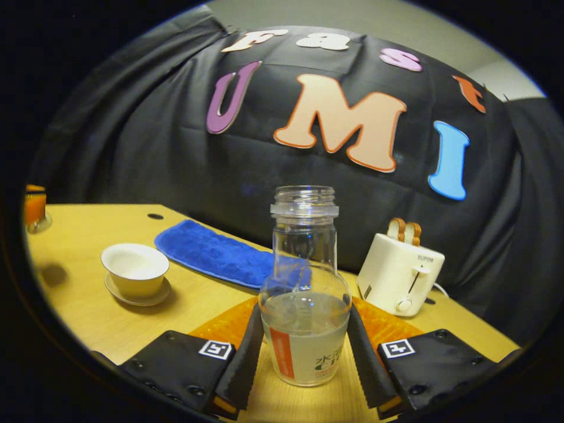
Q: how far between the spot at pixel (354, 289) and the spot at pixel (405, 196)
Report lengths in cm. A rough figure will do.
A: The spot at pixel (354, 289) and the spot at pixel (405, 196) sit about 32 centimeters from each other.
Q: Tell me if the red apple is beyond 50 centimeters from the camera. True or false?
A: There isn't a red apple in this view.
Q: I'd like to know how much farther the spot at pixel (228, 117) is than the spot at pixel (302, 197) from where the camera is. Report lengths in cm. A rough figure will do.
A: The spot at pixel (228, 117) is farther from the camera than the spot at pixel (302, 197) by 37 centimeters.
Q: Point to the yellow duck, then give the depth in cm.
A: I don't see the yellow duck anywhere in the frame.
